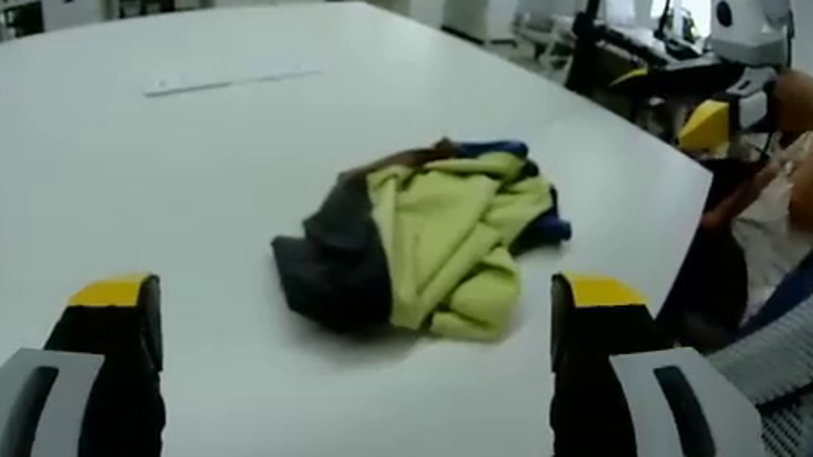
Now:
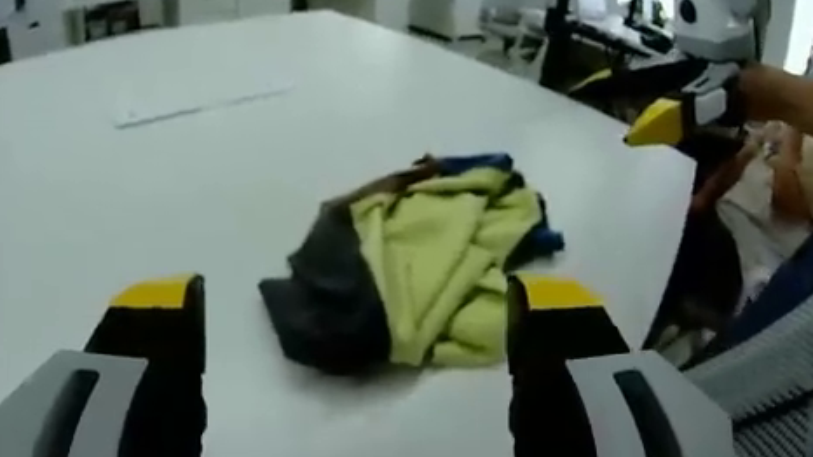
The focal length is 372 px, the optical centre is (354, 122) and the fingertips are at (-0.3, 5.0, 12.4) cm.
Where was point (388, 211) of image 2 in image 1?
[402, 184]
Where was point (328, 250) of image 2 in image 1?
[342, 215]
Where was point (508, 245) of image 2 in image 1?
[516, 227]
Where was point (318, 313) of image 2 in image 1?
[327, 268]
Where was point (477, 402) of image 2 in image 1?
[474, 373]
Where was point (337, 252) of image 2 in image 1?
[350, 216]
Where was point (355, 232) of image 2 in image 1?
[368, 200]
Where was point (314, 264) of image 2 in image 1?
[327, 227]
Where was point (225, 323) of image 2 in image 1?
[235, 278]
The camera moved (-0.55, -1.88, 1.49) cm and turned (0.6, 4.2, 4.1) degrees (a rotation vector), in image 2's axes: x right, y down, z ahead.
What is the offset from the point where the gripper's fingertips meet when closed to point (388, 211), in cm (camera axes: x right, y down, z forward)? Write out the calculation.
Match in image 1: (402, 184)
Lens distortion: small
Without the rotation = (402, 184) rotated by (-0.6, -4.2, -4.1) degrees = (379, 185)
Disparity in y = 185 − 211 = -26 px
Pixels from centre = 185 − 122 = 63 px
Depth = (focal length × move down − pixels from centre × move ahead) ÷ disparity = (372 × (-1.88) − 63 × 1.49) ÷ (-26) = (-699.36 − 93.87) ÷ (-26) = -793.23 ÷ (-26) = 30.5 cm
Right of the camera ≈ 2.9 cm
Down from the camera ≈ 7.5 cm
From the fingertips = (right, down, depth) − fingertips = (2.9, 7.5, 30.5) − (-0.3, 5.0, 12.4) = (3.2, 2.5, 18.1) cm
Is that point where the fingertips would close? no
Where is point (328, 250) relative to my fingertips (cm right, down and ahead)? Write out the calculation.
Match in image 1: (342, 215)
Lens distortion: too large to triangulate
Estimated depth ≈ 24.8 cm
Right of the camera ≈ -1.8 cm
Down from the camera ≈ 8.9 cm
From the fingertips = (right, down, depth) − fingertips = (-1.8, 8.9, 24.8) − (-0.3, 5.0, 12.4) = (-1.5, 3.9, 12.4) cm
Is that point where the fingertips would close? no
